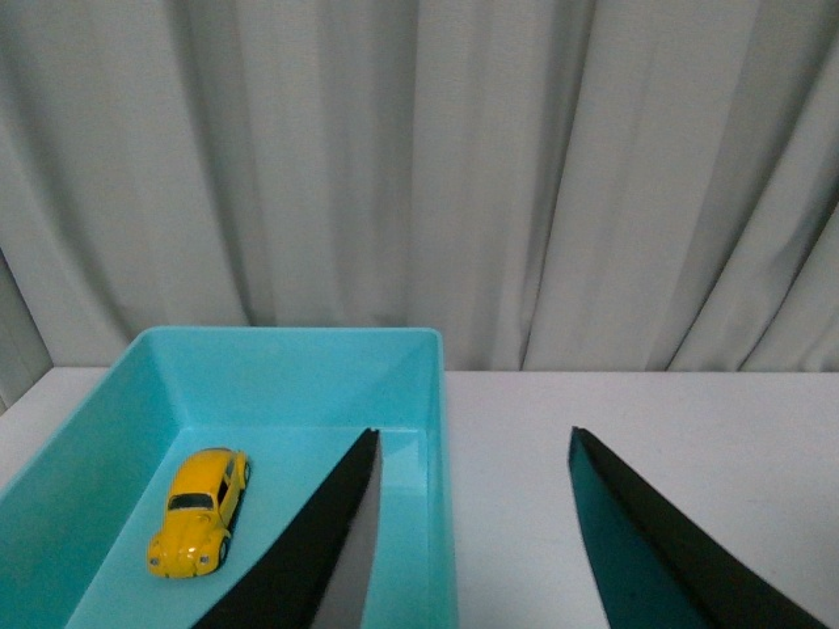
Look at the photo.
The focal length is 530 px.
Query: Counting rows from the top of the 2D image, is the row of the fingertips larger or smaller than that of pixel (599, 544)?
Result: Smaller
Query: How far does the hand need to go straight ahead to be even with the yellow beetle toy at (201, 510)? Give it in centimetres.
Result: Around 16.3 cm
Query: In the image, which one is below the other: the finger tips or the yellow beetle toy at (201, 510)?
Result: The yellow beetle toy at (201, 510)
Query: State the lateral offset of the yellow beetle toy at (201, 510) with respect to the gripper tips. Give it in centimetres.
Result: Left: 15.6 cm
